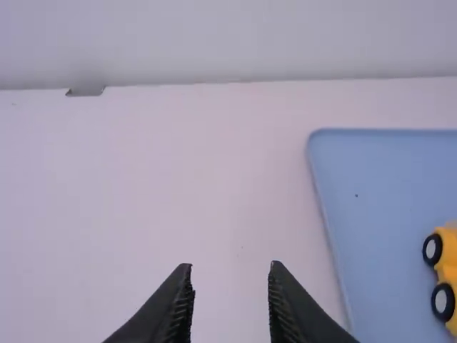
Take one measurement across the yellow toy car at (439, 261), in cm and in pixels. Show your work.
Real size ≈ 7.6 cm
Opposite edges: (439, 227), (439, 319)
Size in the image = 319 - 227 = 92 px
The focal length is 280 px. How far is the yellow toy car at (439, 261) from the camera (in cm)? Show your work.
Distance from the camera = focal length · real size / size in the image = 280 · 7.6 / 92 = 23.1 cm
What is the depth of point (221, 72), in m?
0.533
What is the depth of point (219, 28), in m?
0.478
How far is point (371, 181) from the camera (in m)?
0.336
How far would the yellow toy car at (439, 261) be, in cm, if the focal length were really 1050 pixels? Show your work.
Distance from the camera = focal length · real size / size in the image = 1050 · 7.6 / 92 = 86.7 cm
